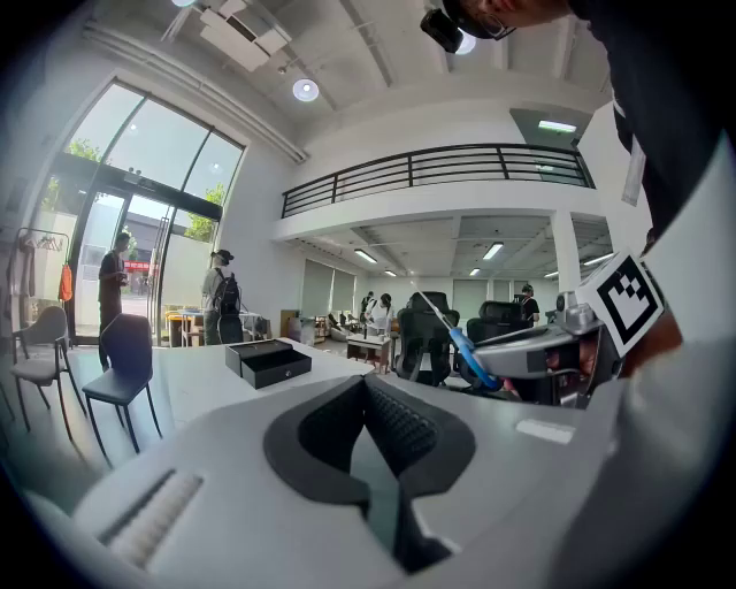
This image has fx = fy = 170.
<question>From the camera, how far is the box at (x=267, y=359)?
(A) 0.3 m
(B) 0.6 m</question>
<answer>(B)</answer>
<question>How distant is pixel (x=406, y=267) from the box at (x=267, y=359)?
(A) 3.2 m
(B) 5.9 m
(C) 11.2 m</question>
<answer>(B)</answer>
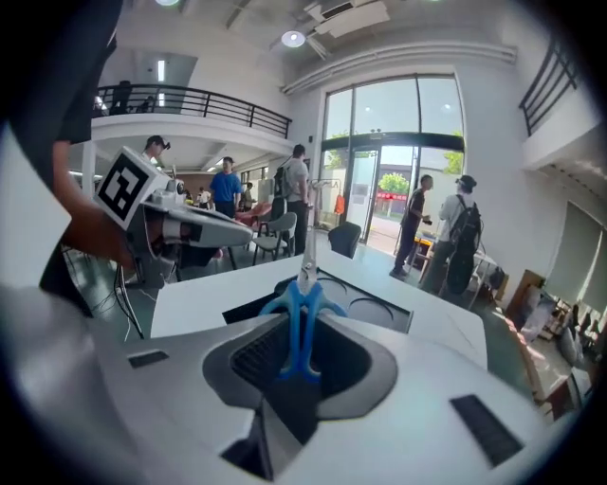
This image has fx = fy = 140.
<question>From the camera, how far is pixel (x=372, y=150)?
(A) 2.8 m
(B) 1.5 m</question>
<answer>(A)</answer>
<question>How distant is pixel (x=201, y=169) from the container at (x=379, y=312)?
(A) 3.5 m
(B) 15.7 m
(C) 33.1 m
(D) 7.4 m</question>
<answer>(D)</answer>
